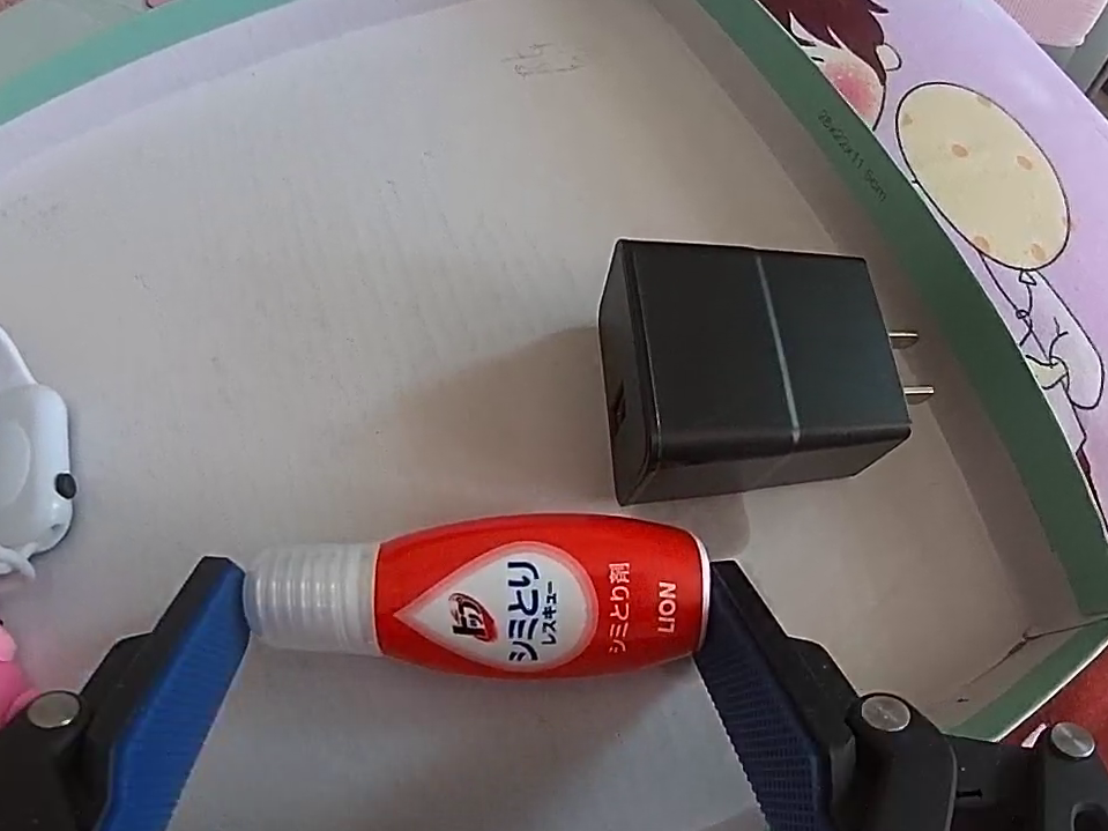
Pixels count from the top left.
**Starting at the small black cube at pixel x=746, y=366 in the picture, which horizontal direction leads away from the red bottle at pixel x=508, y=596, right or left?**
Right.

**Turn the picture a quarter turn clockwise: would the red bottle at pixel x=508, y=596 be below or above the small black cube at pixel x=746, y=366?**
Above.

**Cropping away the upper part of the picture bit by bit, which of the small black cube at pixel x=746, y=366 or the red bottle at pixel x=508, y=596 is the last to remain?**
The red bottle.

